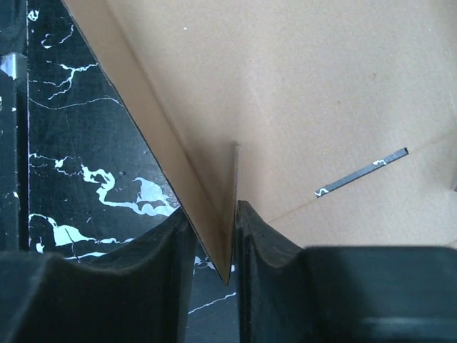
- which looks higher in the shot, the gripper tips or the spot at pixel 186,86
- the spot at pixel 186,86
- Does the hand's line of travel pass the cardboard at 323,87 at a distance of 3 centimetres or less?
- no
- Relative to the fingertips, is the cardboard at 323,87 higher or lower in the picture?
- higher
